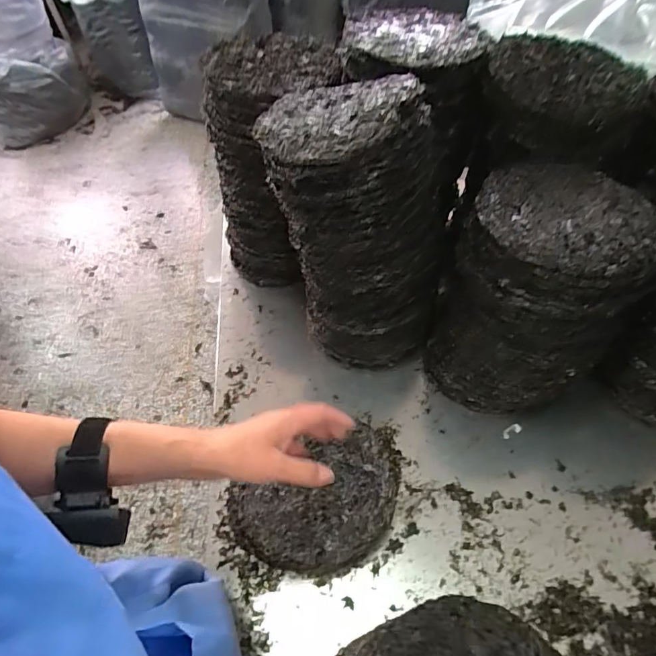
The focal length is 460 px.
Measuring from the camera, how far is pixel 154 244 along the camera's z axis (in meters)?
2.438

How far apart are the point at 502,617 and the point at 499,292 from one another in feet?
1.016

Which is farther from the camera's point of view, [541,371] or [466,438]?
[466,438]

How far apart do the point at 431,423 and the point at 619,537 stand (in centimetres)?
26.2

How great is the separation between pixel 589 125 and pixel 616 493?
0.468m

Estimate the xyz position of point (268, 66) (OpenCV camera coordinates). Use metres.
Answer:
(-0.086, -0.379, 0.672)

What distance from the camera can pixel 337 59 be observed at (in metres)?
0.679

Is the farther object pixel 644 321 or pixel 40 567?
pixel 644 321

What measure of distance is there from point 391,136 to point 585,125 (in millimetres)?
278

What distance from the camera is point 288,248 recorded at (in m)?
0.833

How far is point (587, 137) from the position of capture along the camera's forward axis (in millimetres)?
595

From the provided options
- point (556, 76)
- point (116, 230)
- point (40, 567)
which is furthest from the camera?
point (116, 230)

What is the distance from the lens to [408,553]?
1.847 ft

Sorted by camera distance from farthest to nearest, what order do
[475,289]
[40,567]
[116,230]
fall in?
[116,230], [475,289], [40,567]

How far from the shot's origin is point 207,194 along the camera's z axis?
8.930 feet

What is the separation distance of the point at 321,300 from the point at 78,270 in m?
2.028

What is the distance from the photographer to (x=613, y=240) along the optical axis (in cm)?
48.6

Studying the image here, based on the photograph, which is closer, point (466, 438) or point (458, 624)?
point (458, 624)

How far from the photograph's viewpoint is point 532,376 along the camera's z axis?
0.585 meters

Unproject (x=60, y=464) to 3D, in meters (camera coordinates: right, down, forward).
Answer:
(-0.200, 0.102, 0.339)

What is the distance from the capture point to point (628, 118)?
1.902 feet

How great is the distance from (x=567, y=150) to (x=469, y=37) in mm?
206

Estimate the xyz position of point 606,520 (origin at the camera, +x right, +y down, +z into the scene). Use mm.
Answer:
(348, 241, 575)
